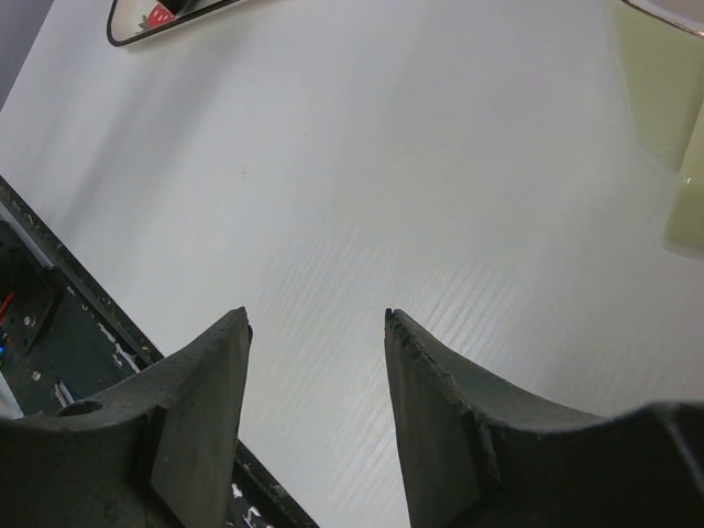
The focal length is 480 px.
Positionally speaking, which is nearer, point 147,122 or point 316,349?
point 316,349

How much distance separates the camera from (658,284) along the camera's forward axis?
197mm

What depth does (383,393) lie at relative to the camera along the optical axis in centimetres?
24.5

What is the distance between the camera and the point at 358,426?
247 millimetres

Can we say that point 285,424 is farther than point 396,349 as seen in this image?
Yes

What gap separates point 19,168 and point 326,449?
517 millimetres

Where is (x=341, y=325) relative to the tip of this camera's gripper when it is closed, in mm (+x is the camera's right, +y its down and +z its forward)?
(6, 17, 117)

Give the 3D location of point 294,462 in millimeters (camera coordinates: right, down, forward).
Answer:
(-32, 110, 260)

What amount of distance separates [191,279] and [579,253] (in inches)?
9.74

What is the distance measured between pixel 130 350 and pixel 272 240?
0.15m

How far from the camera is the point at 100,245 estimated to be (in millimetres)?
407

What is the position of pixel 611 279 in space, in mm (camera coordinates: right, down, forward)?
(108, 7, 206)

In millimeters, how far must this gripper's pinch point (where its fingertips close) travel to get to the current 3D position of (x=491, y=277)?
113

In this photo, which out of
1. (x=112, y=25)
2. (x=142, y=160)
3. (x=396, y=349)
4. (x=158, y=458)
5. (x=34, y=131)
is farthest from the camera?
(x=34, y=131)

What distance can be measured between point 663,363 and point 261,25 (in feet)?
1.11

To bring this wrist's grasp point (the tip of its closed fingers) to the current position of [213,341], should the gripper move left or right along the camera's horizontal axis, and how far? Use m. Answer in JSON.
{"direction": "left", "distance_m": 0.020}

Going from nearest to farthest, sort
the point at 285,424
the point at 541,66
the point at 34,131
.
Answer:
the point at 541,66 < the point at 285,424 < the point at 34,131

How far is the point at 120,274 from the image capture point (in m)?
0.38

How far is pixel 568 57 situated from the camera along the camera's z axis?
238 mm

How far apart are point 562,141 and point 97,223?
0.38 meters

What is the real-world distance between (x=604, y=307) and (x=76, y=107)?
529 millimetres

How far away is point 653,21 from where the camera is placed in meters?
0.11

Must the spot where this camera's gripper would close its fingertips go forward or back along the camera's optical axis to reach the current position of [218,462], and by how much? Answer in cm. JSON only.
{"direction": "back", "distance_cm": 4.7}

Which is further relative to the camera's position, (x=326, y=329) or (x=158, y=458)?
(x=326, y=329)

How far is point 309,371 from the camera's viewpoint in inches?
10.62

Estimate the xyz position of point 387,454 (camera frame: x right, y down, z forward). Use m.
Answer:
(0.017, 0.094, 0.235)

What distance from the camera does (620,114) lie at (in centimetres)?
22.0
